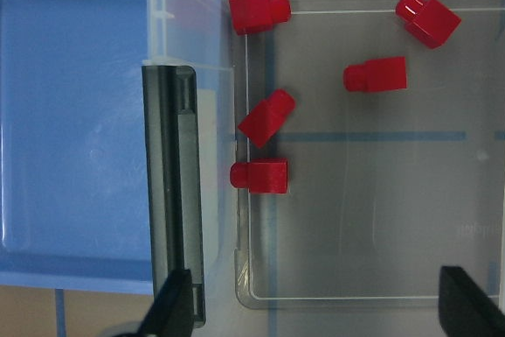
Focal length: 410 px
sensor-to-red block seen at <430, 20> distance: 38.2 centimetres
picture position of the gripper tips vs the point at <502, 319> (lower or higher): higher
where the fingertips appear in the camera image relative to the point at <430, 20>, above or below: below
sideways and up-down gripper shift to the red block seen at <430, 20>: 12.6 centimetres to the right and 13.6 centimetres up
